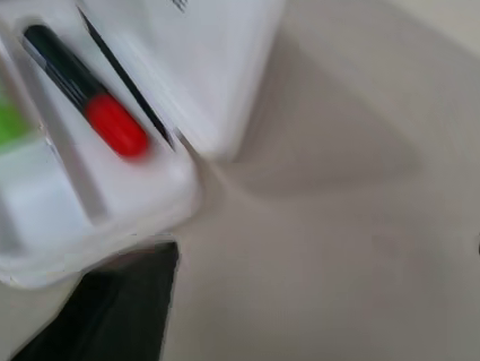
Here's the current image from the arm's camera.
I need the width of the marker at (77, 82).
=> Roughly 1.6cm.
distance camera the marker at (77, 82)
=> Roughly 20.8cm.
